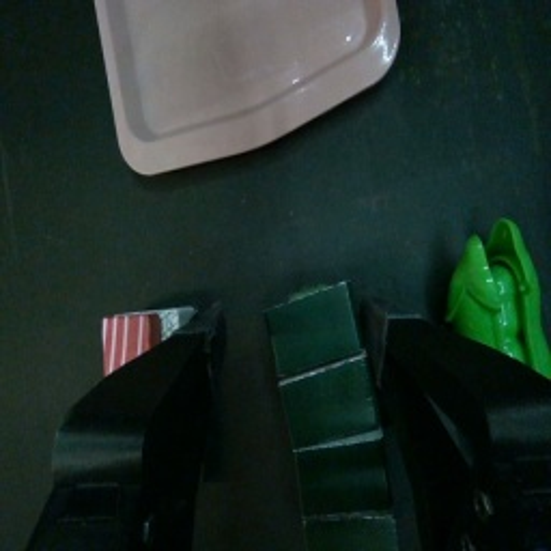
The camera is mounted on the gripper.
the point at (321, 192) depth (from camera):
175 millimeters
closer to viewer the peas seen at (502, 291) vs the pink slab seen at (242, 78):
the peas
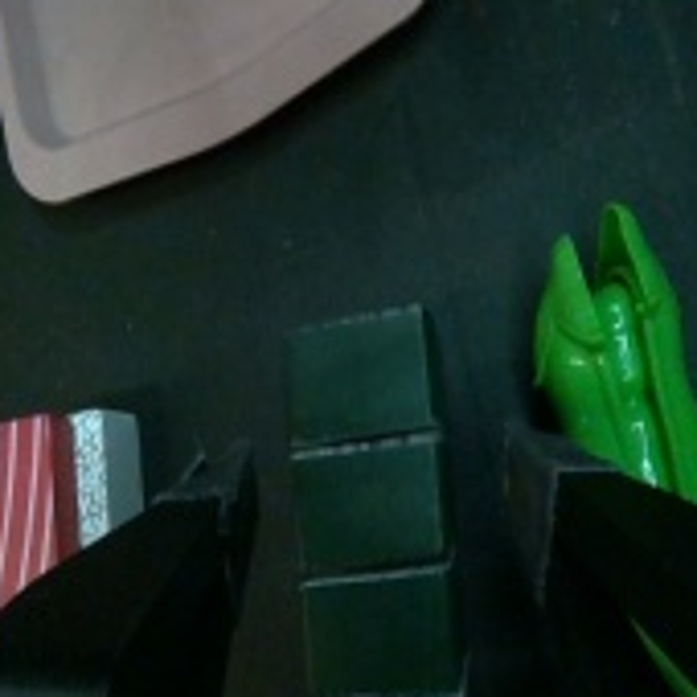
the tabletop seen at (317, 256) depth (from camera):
204 millimeters
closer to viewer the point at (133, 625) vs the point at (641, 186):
the point at (133, 625)
